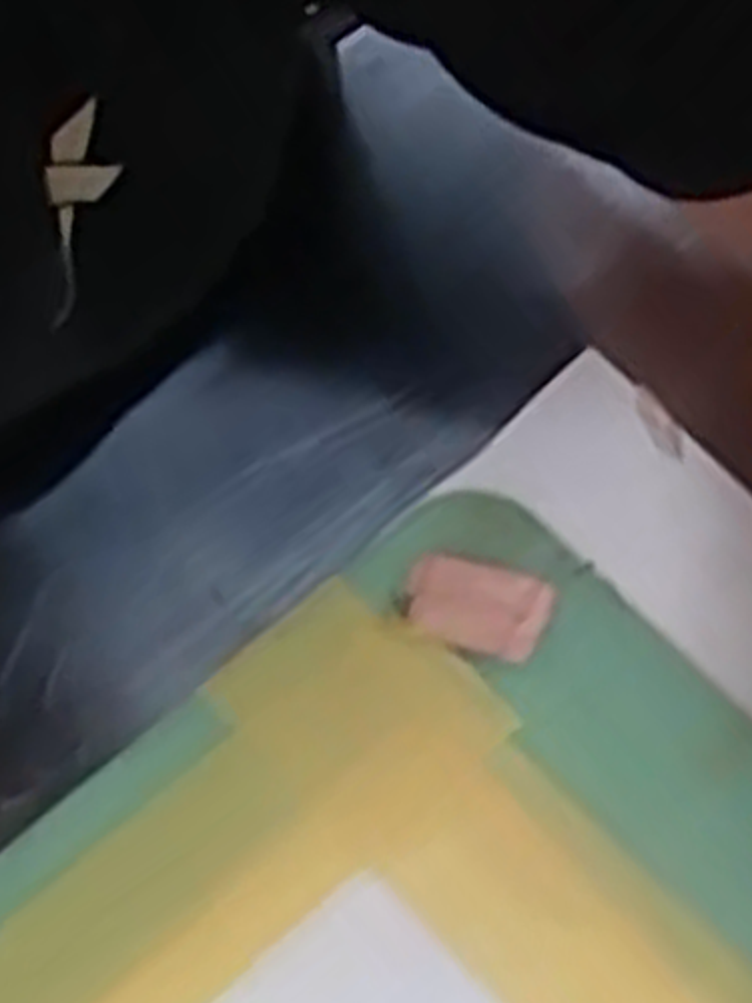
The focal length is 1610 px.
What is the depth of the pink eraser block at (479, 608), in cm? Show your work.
Edges: (404, 590), (548, 625)
Physical size ≈ 3.3 cm
Apparent size = √((548 - 404)² + (625 - 590)²) = 148 px
Depth = focal length · physical size / apparent size = 1610 · 3.3 / 148 = 35.9 cm
